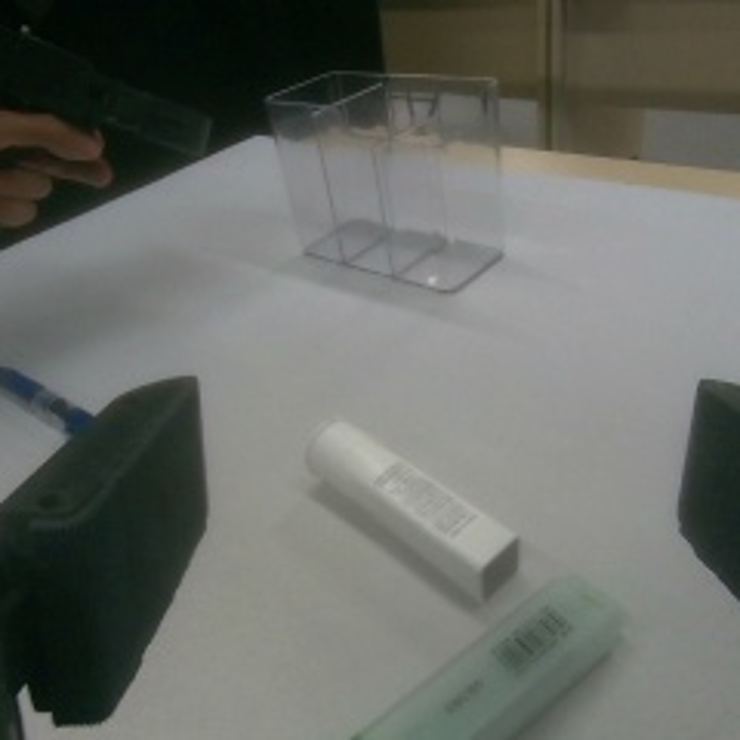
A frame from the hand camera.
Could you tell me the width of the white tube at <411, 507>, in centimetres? 2.2 cm
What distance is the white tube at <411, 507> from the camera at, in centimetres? 22.7 cm
